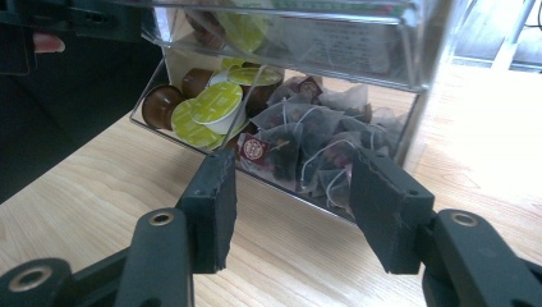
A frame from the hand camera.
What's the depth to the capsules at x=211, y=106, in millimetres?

~253 mm

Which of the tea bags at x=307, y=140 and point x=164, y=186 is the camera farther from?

point x=164, y=186

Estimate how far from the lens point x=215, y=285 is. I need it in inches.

~9.1 in

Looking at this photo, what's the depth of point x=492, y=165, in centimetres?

~26.8 cm

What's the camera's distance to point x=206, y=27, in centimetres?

~24.9 cm

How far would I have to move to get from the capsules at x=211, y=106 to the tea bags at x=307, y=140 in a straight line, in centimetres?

~9.3 cm

